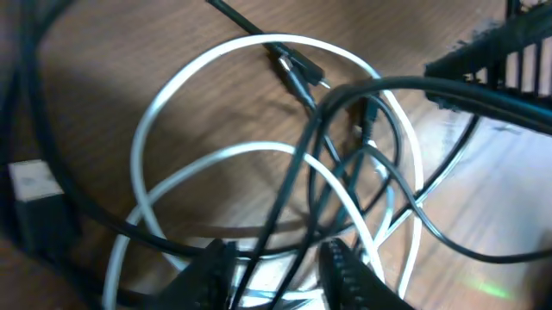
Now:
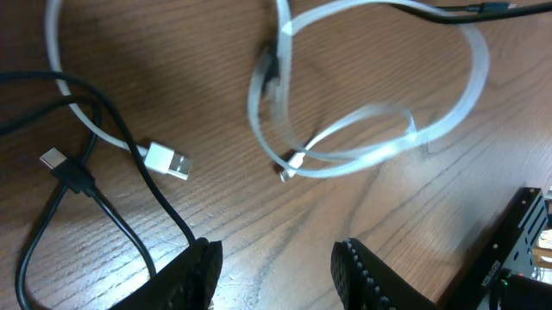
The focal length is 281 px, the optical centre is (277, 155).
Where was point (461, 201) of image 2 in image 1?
[513, 216]
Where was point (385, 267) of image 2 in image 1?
on the gripper
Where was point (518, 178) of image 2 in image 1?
out of view
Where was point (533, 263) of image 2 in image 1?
out of view
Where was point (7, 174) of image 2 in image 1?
out of view
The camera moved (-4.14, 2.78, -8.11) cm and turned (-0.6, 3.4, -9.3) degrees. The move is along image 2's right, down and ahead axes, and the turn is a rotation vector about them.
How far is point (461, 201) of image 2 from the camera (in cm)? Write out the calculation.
In image 1: (513, 216)
Lens distortion: small
With the camera's turn undone = (513, 216) rotated by (0.6, -3.4, 9.3) degrees = (473, 245)
Parallax in y = 245 - 201 = 44 px
Pixels from centre = 245 - 155 = 90 px
Depth = (focal length * move down - pixels from centre * move ahead) / parallax = (281 * 2.78 - 90 * (-8.11)) / 44 = (781.18 - (-729.9)) / 44 = 1511.08 / 44 = 34.3 cm
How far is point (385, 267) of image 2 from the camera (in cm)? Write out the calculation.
In image 1: it moves with the camera, so can't triangulate
Depth by eye ≈ 7.2 cm
